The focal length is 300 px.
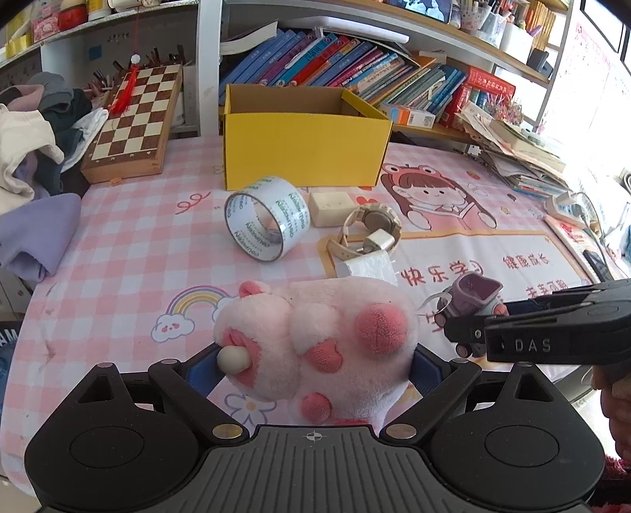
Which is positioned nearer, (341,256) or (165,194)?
(341,256)

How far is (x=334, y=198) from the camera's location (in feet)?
1.247

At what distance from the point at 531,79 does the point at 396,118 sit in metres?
0.557

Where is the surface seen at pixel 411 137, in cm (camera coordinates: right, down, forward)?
(30.5, -38.2, 85.9)

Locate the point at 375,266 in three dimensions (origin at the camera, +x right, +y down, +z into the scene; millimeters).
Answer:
(60, 9, 289)

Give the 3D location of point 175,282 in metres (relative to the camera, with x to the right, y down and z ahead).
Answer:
(-0.146, 0.026, 0.283)

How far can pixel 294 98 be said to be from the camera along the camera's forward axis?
526 mm

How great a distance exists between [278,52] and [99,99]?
17.66 inches

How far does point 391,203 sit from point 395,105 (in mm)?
375

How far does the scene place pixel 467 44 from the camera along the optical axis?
1.820 feet

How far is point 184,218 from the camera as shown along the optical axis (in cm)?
35.7

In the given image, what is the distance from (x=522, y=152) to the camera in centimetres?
55.7

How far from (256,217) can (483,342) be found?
0.277 meters

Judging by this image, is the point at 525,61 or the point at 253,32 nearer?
the point at 253,32

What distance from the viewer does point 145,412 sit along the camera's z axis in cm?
5.8

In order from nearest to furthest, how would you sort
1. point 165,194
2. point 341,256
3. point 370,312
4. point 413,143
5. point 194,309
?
1. point 370,312
2. point 194,309
3. point 341,256
4. point 165,194
5. point 413,143

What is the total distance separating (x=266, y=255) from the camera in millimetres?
323

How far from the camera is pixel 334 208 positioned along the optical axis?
365mm

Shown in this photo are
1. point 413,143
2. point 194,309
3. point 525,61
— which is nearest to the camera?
point 194,309

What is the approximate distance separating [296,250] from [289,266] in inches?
1.09

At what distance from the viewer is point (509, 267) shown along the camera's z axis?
0.382m

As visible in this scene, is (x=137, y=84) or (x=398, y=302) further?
(x=137, y=84)

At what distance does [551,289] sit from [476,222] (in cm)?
17.6
